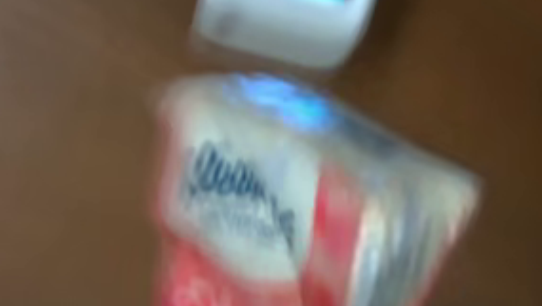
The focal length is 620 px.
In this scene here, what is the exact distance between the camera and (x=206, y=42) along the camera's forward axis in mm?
380

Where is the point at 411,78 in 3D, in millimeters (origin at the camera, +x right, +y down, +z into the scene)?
(96, -50, 412)

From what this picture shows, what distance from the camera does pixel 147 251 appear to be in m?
0.36

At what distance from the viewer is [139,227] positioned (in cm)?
35.9

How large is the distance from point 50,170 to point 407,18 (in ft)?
0.81

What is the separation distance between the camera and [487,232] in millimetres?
412

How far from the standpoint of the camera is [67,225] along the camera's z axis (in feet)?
1.15

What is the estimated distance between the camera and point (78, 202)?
35.3 centimetres

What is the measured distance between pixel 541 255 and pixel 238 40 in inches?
10.17

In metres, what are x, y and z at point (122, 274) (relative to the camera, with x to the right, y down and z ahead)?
(-0.081, 0.068, 0.354)

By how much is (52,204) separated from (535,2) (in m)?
0.36

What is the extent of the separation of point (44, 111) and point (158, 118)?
0.06 m

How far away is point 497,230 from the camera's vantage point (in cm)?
41.4

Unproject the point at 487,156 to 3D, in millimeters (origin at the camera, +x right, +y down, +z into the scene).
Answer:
(152, 3, 419)

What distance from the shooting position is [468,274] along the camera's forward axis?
15.95 inches

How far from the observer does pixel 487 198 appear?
0.41 m

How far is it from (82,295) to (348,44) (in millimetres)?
201
